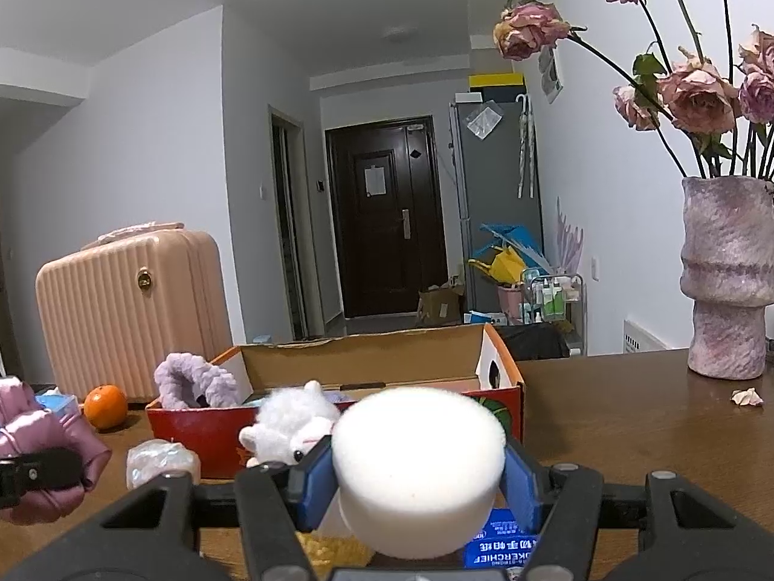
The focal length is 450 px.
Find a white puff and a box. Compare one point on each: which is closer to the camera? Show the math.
White puff: pixel (420, 458), depth ≈ 11.8 cm
Box: pixel (467, 360), depth ≈ 55.0 cm
Comparison: 11.8 < 55.0
Closer to the camera: white puff
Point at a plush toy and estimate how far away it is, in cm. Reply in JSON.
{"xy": [296, 420], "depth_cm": 20.2}
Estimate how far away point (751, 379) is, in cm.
43.2
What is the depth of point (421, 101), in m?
4.252
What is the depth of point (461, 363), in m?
0.551
